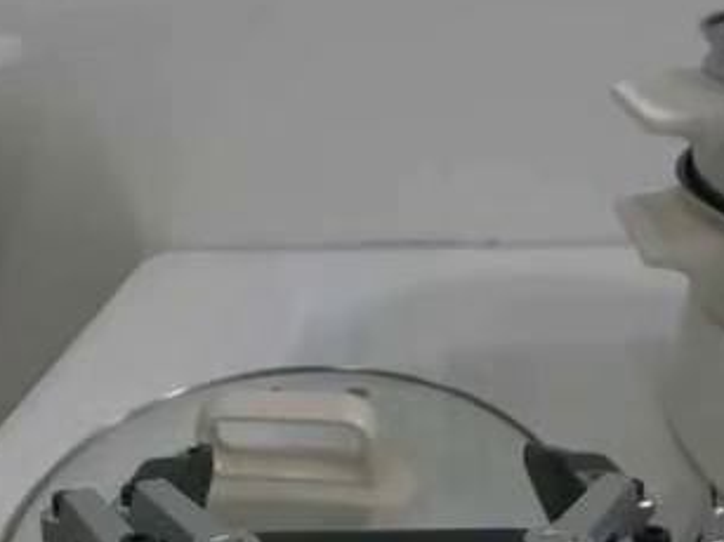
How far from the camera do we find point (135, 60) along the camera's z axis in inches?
26.27

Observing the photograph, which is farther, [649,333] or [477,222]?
[477,222]

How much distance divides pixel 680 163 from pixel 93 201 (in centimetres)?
52.3

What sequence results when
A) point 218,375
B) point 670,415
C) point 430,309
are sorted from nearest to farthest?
point 670,415, point 218,375, point 430,309

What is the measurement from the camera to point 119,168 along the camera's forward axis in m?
0.70

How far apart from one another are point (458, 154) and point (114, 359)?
33.7 cm

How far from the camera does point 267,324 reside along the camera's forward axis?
1.906ft

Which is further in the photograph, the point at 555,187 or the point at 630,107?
the point at 555,187

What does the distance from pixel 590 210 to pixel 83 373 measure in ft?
1.46

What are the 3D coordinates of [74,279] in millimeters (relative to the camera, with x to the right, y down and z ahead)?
(-284, 8, 750)

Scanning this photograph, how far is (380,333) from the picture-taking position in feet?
1.84

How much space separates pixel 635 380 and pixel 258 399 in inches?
9.98

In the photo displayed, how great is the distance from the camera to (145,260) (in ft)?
2.42

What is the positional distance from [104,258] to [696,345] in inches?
21.50

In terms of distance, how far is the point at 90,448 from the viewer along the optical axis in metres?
0.44

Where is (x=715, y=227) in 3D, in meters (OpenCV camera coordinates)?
(0.154, -0.019, 0.344)

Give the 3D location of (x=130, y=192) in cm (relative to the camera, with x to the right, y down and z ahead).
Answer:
(-21.6, -7.3, 71.3)

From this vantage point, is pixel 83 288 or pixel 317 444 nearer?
pixel 317 444

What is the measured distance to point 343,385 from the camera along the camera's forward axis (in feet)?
1.63

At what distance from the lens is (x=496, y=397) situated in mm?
479

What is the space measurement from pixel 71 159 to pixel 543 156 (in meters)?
0.42

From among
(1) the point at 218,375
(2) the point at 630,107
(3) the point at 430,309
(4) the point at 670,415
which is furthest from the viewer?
(3) the point at 430,309

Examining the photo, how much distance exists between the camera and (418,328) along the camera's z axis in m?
0.56
